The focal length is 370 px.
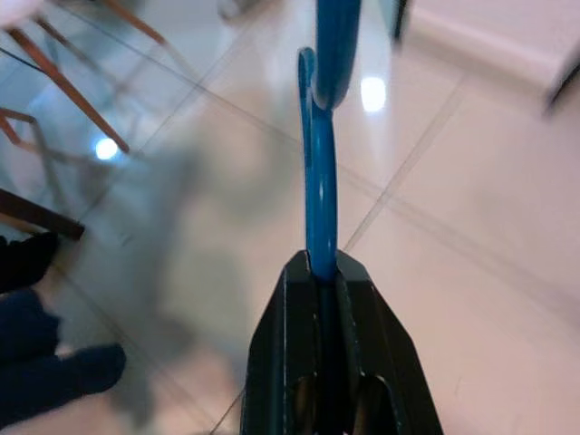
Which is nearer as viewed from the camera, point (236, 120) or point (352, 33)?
point (352, 33)

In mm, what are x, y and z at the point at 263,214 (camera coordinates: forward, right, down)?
(830, -61, 2)

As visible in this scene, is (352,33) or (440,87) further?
(440,87)

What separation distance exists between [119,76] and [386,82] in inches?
29.50

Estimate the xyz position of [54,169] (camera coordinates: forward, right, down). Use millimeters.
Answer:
(972, -627, -118)

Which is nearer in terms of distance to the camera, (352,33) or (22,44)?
(352,33)

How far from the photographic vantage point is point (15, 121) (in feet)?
3.475

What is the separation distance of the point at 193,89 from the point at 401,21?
54.7 centimetres

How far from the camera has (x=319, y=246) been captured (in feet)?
0.275

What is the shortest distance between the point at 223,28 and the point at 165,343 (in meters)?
0.853

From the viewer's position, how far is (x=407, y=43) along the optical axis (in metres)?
0.880

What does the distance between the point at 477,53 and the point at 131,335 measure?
98.7 centimetres

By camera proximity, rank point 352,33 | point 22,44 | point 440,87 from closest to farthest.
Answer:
point 352,33, point 22,44, point 440,87

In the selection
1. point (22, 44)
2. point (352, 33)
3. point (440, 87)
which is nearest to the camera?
point (352, 33)

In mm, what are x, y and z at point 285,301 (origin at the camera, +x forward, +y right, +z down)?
(76, -1, 18)

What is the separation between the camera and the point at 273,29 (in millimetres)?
1012

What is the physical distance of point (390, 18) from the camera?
96.3 cm

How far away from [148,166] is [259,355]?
935 mm

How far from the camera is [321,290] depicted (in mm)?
85

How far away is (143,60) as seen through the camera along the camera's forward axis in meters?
1.061

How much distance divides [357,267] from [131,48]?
122.0 cm

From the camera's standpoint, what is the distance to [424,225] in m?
0.780

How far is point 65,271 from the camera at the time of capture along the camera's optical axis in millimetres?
873
